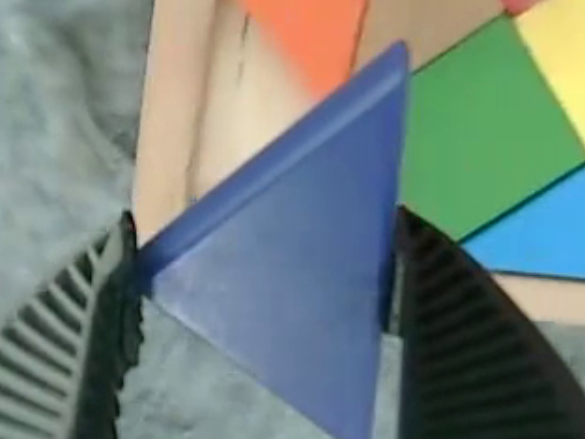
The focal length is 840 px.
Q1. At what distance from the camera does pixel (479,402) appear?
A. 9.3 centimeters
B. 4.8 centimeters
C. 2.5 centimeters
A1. A

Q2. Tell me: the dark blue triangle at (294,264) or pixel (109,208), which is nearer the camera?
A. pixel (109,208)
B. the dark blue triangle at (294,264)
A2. B

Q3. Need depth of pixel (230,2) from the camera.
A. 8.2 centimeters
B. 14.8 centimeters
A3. B

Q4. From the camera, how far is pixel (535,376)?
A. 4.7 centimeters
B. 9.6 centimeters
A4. B

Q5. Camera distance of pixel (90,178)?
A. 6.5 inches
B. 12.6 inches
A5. A

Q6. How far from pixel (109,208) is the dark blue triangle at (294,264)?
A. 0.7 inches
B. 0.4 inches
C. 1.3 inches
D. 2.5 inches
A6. D

